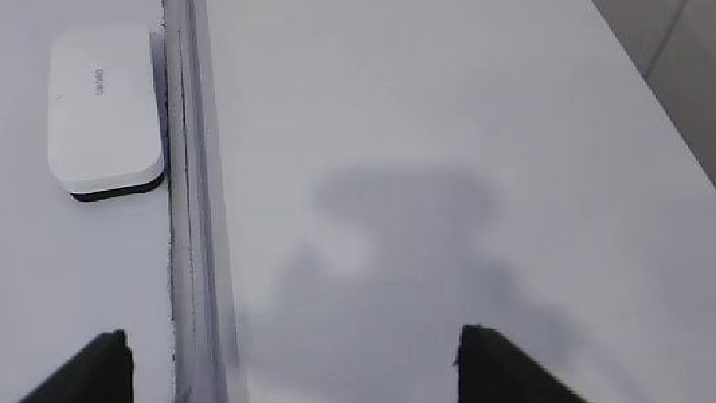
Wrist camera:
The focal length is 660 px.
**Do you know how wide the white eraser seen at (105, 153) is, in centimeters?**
6.2 centimeters

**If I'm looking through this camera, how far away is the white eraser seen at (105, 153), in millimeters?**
369 millimeters

